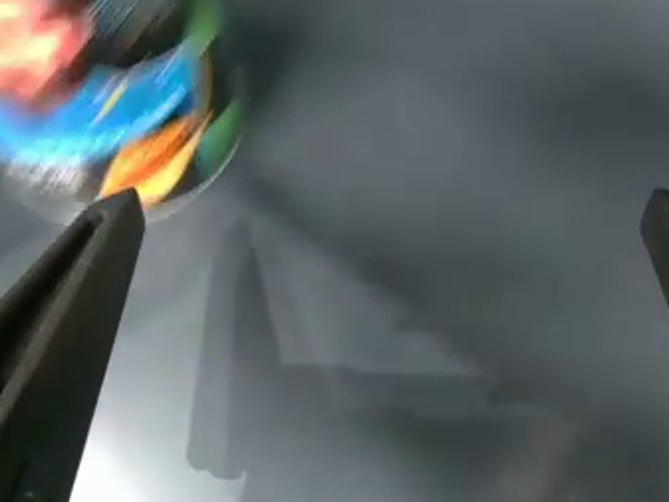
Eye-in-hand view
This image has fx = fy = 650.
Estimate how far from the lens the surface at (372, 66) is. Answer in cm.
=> approx. 19.6 cm
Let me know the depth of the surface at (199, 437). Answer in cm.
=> approx. 16.3 cm
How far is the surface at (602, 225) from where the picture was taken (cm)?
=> approx. 19.0 cm
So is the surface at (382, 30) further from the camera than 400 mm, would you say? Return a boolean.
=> false
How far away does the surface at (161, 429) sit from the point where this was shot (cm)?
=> approx. 16.2 cm
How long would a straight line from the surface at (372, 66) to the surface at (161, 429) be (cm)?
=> approx. 11.9 cm
